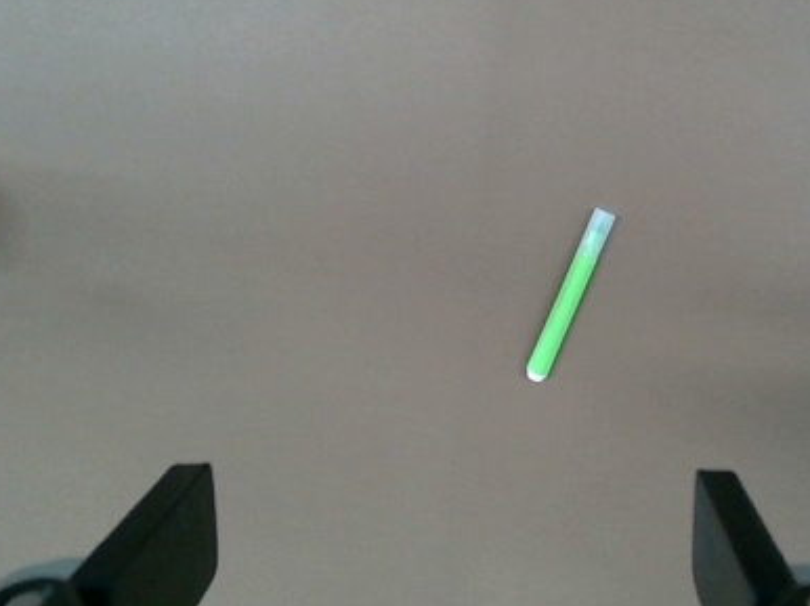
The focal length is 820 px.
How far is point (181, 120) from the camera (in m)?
0.586
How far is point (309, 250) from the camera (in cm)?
59.2
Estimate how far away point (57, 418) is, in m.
0.621
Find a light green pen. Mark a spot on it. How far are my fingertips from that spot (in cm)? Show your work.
Where the fingertips would meet: at (463, 487), depth ≈ 16.4 cm
Light green pen: at (599, 229), depth ≈ 56.9 cm
Ahead = object depth - fingertip depth = 56.9 - 16.4 = 40.5 cm
Right of the fingertips ≈ 6.8 cm
Down from the fingertips ≈ -3.3 cm
Distance = √(ahead² + right² + down²) = √(40.5² + 6.8² + (-3.3)²) = 41.2 cm
